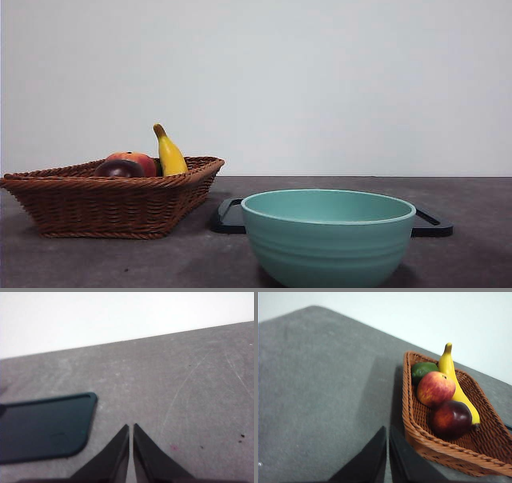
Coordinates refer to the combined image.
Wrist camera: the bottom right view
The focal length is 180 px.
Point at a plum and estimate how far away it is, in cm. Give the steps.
Pixel: (451, 419)
Opposite edges: (435, 433), (467, 407)
Size in the image = sqrt((467 - 435)^2 + (433 - 407)^2) = 41 px
Actual size: about 6.6 cm
Distance = focal length * actual size / size in the image = 180 * 6.6 / 41 = 29.0 cm
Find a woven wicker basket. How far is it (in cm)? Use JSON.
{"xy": [445, 453], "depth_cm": 22.0}
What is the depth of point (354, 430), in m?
0.264
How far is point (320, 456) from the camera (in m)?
0.215
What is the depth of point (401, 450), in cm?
8.8
